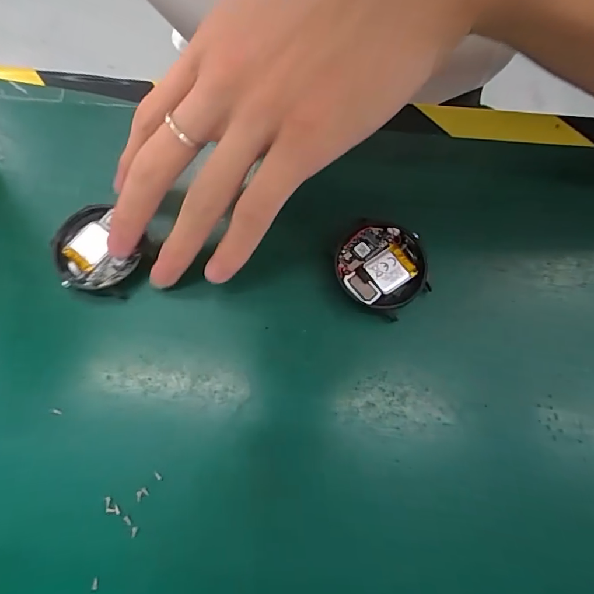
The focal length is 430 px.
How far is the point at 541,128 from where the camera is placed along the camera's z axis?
253 mm

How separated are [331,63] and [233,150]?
0.162 feet

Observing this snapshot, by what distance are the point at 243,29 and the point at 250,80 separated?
0.062 feet

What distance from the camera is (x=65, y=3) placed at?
1.215m

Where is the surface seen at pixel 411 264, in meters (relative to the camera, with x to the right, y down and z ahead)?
(0.055, -0.017, 0.210)

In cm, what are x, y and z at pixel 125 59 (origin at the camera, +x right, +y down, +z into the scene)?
(-53.1, -73.5, 128.7)

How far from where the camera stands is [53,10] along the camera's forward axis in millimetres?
1206

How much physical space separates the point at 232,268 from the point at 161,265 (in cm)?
3.6

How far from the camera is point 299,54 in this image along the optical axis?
0.455ft

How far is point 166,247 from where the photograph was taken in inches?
7.73

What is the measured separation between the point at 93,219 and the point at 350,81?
0.148 meters

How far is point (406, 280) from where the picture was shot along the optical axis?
210 mm

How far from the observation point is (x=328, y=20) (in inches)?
5.18

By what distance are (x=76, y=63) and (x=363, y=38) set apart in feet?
4.803

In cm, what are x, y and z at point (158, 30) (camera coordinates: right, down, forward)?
(-43.3, -83.4, 129.6)

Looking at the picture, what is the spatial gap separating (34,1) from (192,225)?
1467 millimetres

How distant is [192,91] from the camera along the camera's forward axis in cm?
16.5

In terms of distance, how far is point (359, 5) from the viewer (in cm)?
12.7
